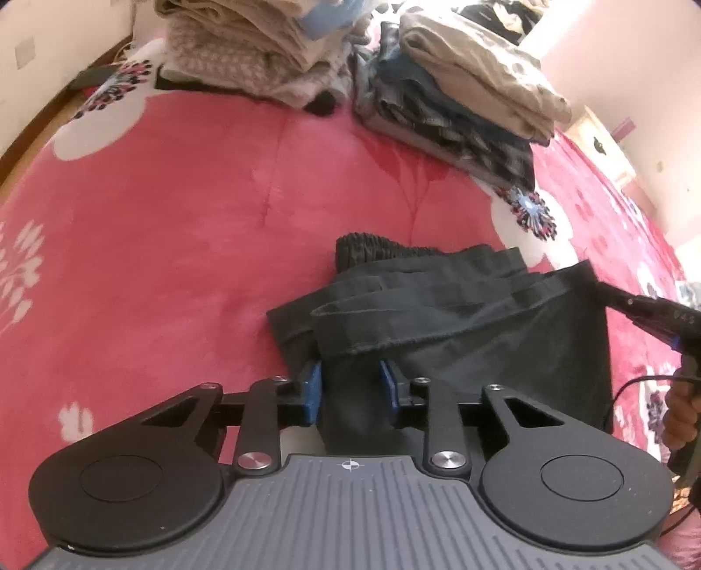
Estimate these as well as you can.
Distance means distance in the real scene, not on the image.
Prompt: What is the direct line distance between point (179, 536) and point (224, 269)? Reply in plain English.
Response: The estimated distance from point (224, 269) to point (179, 536) is 0.179 m.

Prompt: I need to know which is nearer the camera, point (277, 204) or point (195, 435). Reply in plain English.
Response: Checking point (277, 204) against point (195, 435), the one with less depth is point (195, 435).

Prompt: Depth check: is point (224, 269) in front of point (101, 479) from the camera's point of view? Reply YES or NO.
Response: NO.

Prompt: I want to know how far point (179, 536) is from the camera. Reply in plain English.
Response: Point (179, 536) sits 0.037 m from the camera.

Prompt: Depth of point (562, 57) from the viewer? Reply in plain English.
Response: Point (562, 57) is at a depth of 1.117 m.

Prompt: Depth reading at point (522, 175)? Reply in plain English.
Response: From the viewpoint of this photo, point (522, 175) is 0.364 m away.

